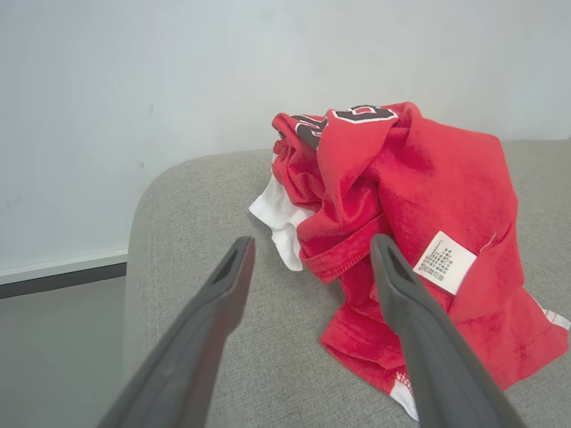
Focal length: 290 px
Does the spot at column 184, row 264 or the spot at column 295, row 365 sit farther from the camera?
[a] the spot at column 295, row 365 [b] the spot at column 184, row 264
b
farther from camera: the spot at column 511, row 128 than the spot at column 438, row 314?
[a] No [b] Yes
b
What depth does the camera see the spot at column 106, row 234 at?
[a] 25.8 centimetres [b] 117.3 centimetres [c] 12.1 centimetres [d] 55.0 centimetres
d
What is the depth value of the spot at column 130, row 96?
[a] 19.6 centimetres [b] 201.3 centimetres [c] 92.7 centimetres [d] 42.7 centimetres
d
